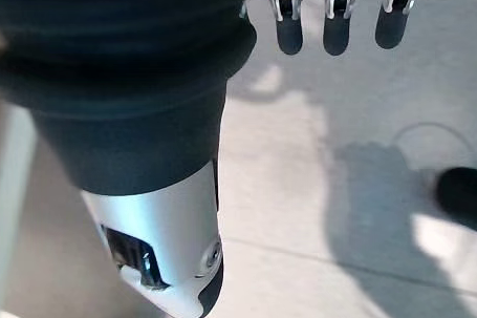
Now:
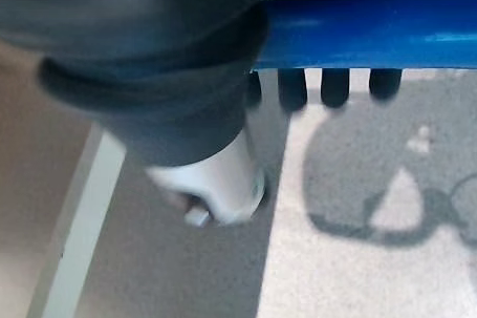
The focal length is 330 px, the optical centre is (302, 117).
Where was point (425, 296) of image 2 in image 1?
[284, 198]
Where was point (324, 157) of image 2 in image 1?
hidden
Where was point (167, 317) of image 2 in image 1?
[87, 223]
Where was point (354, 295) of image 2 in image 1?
[236, 200]
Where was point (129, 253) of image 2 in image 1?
[48, 175]
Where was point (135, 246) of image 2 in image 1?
[54, 169]
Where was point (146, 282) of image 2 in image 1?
[66, 198]
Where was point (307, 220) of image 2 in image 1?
hidden
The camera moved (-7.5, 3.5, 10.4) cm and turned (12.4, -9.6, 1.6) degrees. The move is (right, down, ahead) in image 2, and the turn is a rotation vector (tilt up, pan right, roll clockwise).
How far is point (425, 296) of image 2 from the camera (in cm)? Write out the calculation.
Same point in image 1: (284, 198)
Lens distortion: small
Corrected for the turn = (284, 198) rotated by (-12.4, 9.6, -1.6) degrees = (344, 280)
Shift in x = 344 - 425 = -81 px
Pixels from centre = 344 - 302 = 42 px
Depth = (focal length · move right - pixels from centre · move ahead) / shift = (330 · (-7.5) - 42 · 10.4) / (-81) = (-2475 - 436.8) / (-81) = -2911.8 / (-81) = 35.9 cm
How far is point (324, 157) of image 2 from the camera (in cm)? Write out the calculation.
Same point in image 1: hidden, so can't triangulate
Depth ≈ 45.9 cm
